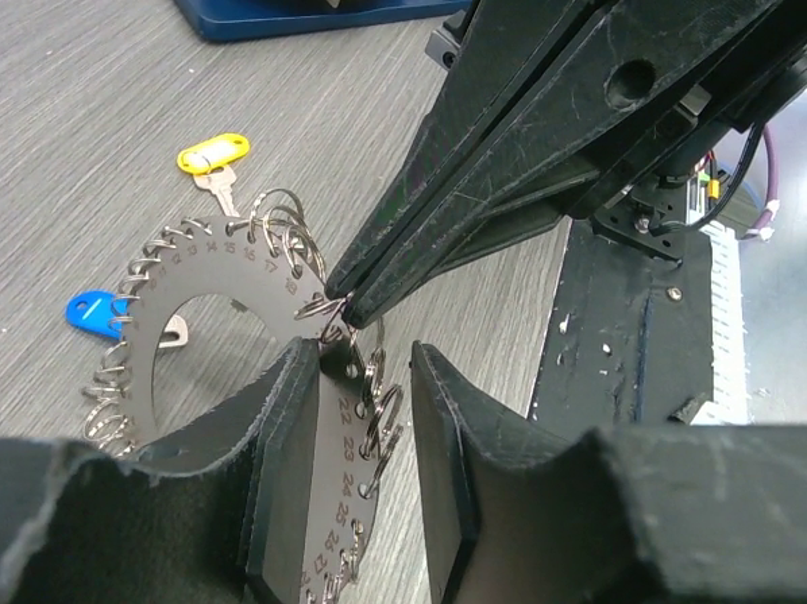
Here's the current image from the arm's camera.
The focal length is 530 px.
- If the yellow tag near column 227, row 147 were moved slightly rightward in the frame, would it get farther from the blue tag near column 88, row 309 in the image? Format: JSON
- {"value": "yes"}
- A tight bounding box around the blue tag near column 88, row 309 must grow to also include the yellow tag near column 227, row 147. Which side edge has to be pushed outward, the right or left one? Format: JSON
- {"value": "right"}
